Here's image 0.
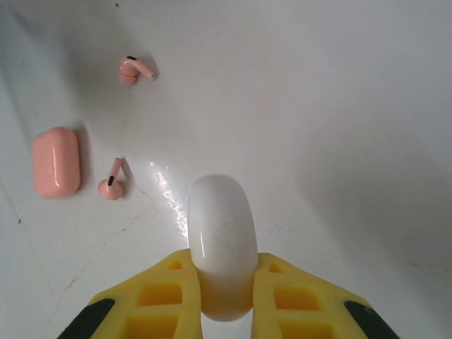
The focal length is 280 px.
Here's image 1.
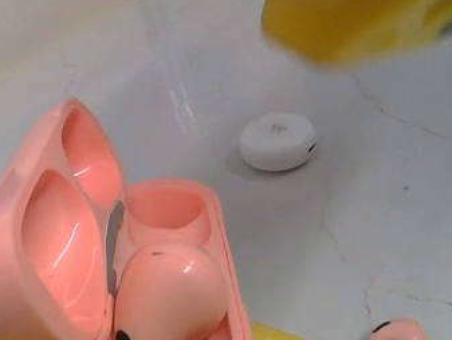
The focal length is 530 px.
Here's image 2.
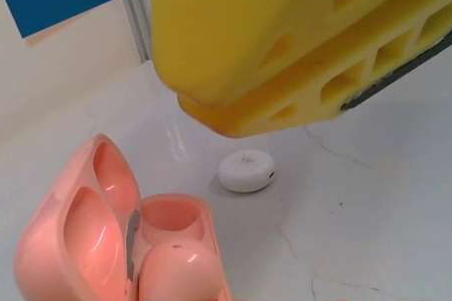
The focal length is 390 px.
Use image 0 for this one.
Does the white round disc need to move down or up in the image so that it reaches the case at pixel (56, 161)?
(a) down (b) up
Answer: b
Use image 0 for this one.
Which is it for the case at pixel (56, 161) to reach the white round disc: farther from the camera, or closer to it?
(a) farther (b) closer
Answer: b
